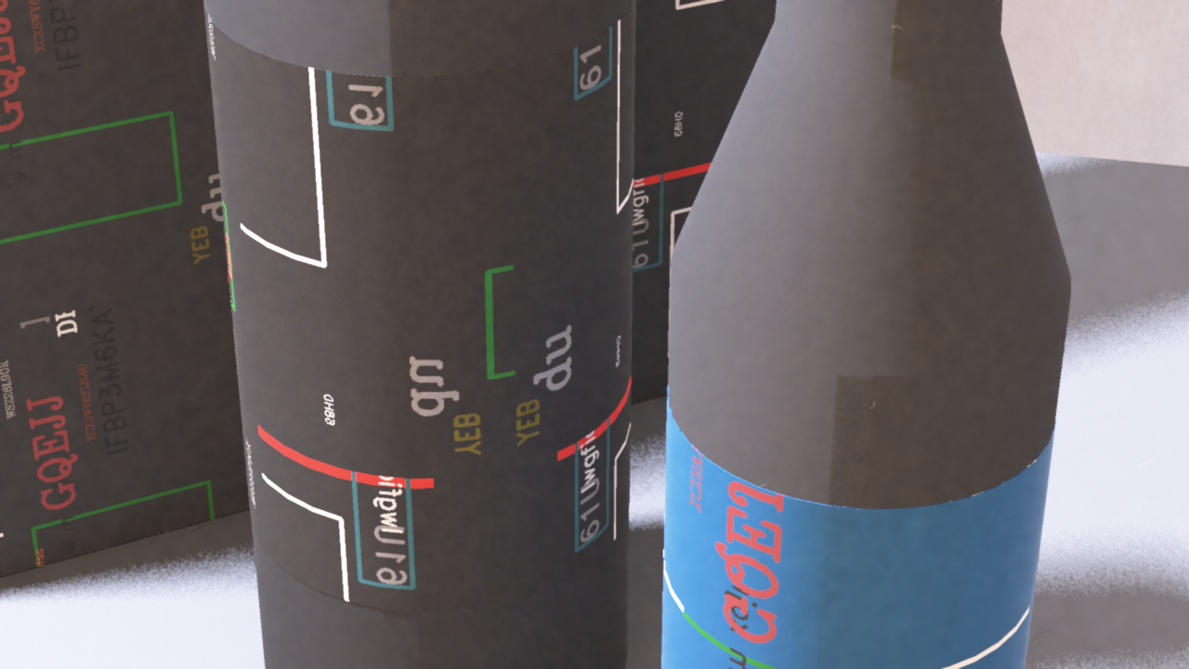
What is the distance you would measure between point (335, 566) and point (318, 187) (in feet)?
0.264

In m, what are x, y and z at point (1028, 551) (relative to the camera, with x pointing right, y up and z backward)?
(0.067, -0.033, -0.362)

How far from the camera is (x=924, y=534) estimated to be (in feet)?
1.128

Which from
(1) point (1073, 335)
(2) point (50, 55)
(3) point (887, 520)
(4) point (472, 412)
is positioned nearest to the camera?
(3) point (887, 520)

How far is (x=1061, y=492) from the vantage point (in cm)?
54.3

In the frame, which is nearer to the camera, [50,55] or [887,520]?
[887,520]

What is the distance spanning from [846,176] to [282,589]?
177mm

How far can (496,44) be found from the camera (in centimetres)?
38.3

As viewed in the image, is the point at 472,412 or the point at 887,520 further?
the point at 472,412

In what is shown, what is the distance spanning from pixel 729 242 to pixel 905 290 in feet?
0.089

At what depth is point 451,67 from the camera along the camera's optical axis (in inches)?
15.08

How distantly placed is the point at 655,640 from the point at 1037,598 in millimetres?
84

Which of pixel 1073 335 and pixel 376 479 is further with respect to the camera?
pixel 1073 335

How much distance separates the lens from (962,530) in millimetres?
346

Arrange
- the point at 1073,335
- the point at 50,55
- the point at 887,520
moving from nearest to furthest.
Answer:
the point at 887,520 → the point at 50,55 → the point at 1073,335

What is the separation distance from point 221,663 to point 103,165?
10.6 centimetres

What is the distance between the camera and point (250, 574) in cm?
51.6

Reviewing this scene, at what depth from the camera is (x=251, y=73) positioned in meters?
0.395

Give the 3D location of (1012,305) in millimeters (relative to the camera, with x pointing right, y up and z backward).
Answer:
(59, 4, -333)

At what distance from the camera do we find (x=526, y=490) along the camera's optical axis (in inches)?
16.99

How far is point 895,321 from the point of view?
327 mm

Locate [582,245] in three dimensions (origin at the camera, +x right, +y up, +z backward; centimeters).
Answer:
(-0.2, 1.6, -41.4)

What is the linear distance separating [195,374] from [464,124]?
0.146 metres
